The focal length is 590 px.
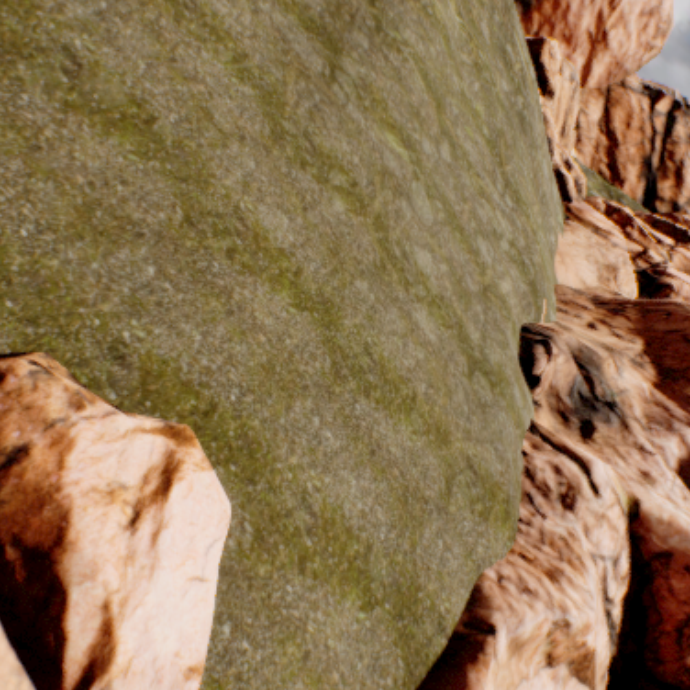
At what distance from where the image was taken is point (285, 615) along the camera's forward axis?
6.85 meters

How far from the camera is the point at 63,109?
790 cm

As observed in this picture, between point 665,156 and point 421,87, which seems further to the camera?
point 665,156

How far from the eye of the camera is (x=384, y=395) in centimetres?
986

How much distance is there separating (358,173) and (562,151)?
28.7 meters

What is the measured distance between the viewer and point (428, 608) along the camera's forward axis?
28.4 feet

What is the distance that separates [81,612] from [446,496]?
628 cm

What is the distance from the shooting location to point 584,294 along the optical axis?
946 inches

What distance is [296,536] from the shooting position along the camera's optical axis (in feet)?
24.4

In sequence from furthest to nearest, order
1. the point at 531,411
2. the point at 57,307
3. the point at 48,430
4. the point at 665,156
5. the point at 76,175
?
the point at 665,156 > the point at 531,411 > the point at 76,175 > the point at 57,307 > the point at 48,430

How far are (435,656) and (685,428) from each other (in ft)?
40.2

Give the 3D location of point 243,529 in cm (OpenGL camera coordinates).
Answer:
(-117, -217, -697)

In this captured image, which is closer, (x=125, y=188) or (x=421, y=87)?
(x=125, y=188)

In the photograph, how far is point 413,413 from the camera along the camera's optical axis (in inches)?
404

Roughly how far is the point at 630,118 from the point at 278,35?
174ft

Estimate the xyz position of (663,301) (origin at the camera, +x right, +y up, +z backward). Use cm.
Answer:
(1265, 171, -2246)

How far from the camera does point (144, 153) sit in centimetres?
842

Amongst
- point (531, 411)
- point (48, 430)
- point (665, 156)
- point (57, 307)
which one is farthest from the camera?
point (665, 156)

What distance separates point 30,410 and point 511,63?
23.6m

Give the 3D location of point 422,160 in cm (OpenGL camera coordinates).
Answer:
(195, 452, -1436)

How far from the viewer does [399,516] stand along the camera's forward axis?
8.98 meters

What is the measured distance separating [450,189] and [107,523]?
12.2 metres

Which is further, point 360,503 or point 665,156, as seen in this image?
point 665,156
